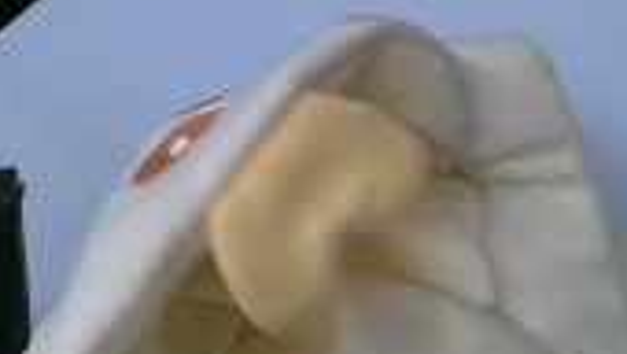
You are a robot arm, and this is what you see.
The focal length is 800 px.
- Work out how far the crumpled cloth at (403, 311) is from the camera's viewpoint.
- 179 millimetres.
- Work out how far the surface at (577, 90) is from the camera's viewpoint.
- 299 millimetres.
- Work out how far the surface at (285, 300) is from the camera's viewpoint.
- 169 millimetres.
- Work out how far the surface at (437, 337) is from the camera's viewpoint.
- 177 millimetres.
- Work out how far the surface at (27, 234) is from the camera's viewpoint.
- 366 millimetres.
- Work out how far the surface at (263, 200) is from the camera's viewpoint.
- 168 millimetres.
